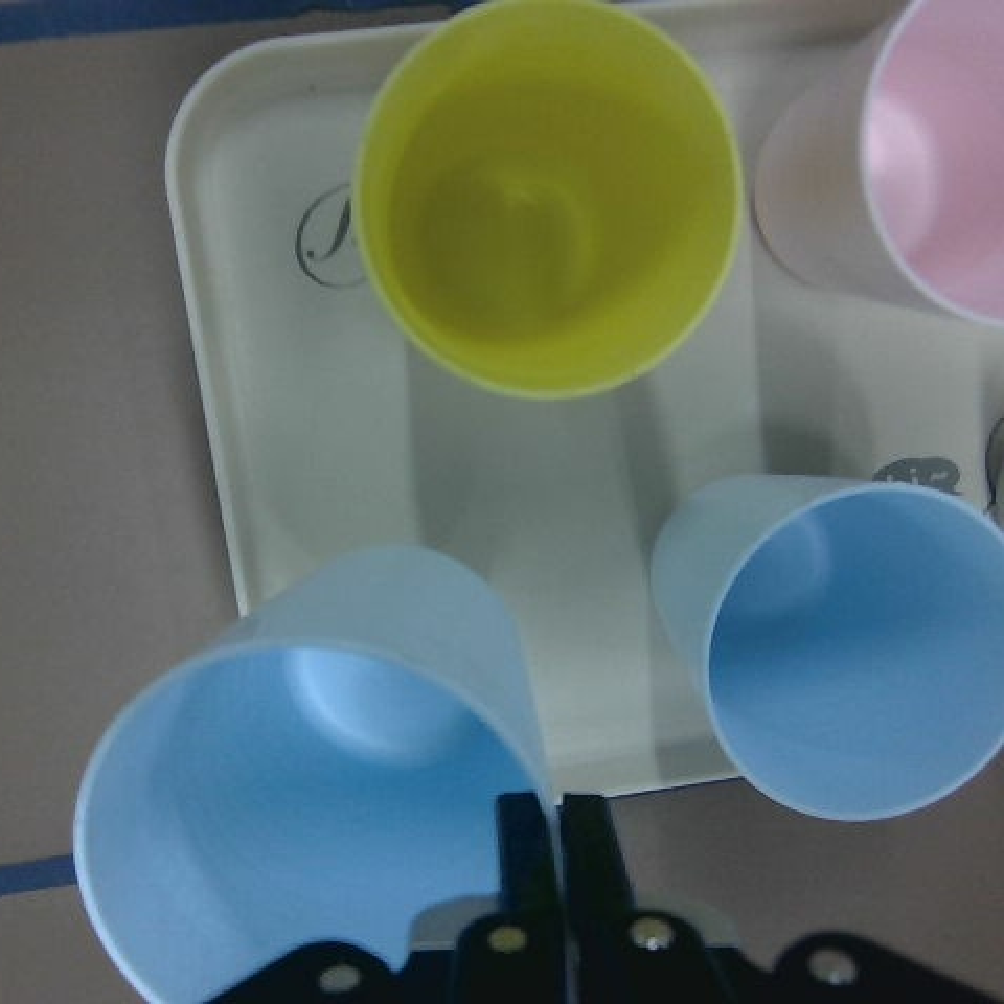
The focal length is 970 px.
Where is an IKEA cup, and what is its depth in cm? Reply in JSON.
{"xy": [850, 622], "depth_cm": 25.3}
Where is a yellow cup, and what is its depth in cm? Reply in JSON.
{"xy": [546, 178], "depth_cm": 24.2}
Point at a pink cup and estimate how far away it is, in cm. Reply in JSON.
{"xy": [956, 176], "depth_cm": 24.3}
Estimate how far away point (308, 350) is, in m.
0.254
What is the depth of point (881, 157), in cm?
25.1
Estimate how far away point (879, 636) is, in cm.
24.1
